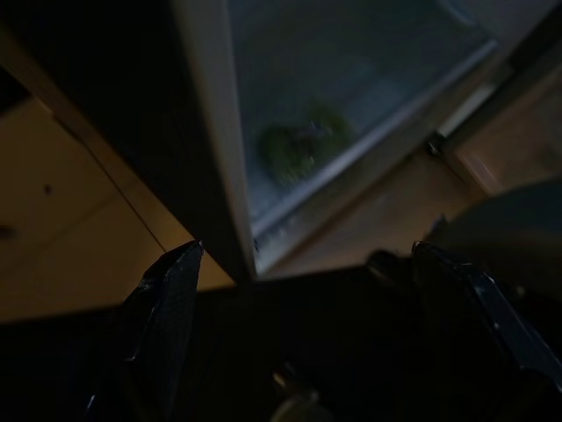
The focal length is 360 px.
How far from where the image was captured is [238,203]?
214mm

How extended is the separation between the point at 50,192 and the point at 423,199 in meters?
0.845

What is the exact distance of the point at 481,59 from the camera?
524mm

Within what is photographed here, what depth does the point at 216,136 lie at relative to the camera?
0.452ft

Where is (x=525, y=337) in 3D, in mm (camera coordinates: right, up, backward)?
(46, -25, -68)

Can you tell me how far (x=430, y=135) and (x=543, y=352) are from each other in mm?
810

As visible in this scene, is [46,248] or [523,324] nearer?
[523,324]

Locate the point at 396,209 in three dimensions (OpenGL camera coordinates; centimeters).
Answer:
(25.0, -0.2, -79.5)

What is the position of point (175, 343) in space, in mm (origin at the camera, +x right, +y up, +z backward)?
(-26, -33, -86)

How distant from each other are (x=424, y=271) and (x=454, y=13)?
0.555 meters

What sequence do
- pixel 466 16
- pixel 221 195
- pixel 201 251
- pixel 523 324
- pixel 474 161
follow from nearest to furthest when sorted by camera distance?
pixel 523 324, pixel 201 251, pixel 221 195, pixel 466 16, pixel 474 161

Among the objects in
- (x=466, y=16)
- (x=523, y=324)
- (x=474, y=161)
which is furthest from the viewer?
(x=474, y=161)

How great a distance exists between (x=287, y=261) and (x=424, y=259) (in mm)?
615

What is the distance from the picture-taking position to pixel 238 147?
163mm

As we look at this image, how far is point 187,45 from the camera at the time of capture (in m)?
0.094

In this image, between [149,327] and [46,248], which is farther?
[46,248]

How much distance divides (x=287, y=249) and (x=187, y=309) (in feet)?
1.935

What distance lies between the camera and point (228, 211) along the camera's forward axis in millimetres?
211

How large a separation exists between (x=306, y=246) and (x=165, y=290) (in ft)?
2.132

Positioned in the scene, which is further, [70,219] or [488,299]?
[70,219]

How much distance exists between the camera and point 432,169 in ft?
2.719

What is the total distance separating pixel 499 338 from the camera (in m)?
0.069

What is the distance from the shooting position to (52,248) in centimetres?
78.3
